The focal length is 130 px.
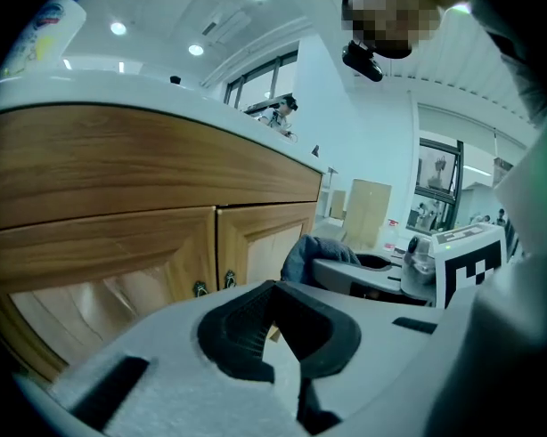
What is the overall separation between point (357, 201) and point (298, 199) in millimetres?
2193

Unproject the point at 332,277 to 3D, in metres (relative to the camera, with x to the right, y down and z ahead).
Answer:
(0.063, 0.063, 0.130)

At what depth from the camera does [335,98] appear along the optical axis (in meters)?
1.857

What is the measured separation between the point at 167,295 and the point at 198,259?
5.1 cm

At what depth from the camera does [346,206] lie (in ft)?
6.943

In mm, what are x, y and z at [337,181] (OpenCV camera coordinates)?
(1110, -650, 2167)

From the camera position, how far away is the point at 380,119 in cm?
153.0

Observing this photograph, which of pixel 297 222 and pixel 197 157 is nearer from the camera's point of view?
pixel 197 157

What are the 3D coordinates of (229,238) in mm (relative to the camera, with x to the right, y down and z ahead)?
(-52, 23, 153)

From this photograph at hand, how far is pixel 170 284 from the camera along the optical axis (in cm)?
10.8

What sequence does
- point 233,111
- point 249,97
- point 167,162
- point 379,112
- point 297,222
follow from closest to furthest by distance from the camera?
point 167,162 → point 233,111 → point 297,222 → point 379,112 → point 249,97

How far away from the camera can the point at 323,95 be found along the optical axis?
196.7 cm

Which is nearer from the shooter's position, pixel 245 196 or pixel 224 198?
pixel 224 198

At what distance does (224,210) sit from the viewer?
0.451 ft

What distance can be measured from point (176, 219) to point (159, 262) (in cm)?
4.3

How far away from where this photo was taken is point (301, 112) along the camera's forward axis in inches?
91.03

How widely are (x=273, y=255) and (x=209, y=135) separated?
217 millimetres

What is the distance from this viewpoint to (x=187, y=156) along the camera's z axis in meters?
0.093

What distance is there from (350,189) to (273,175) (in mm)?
2319

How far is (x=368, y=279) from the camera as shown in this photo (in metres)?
0.102

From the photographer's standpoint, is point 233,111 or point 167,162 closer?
point 167,162

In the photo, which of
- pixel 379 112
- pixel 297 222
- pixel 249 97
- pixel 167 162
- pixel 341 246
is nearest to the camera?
pixel 167 162

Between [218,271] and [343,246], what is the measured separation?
15.6 centimetres
